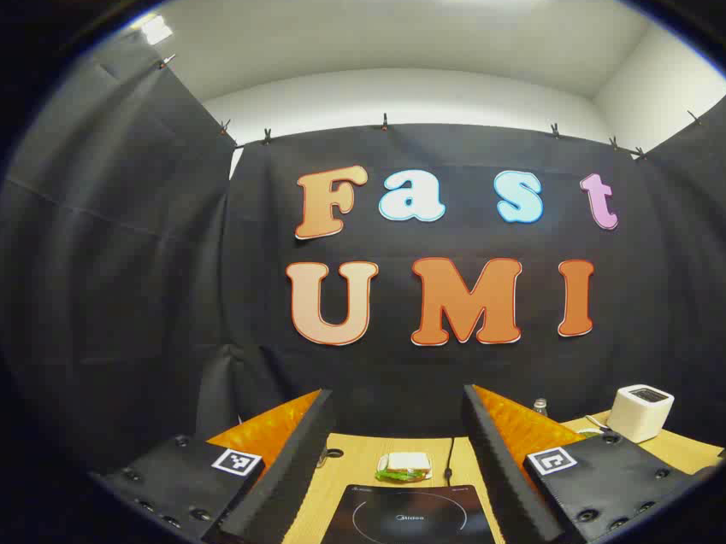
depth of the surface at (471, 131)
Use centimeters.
About 105.2 centimeters.

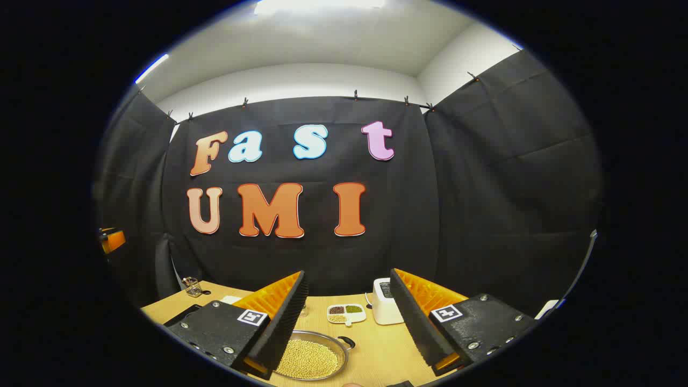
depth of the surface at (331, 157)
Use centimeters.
About 101.2 centimeters.

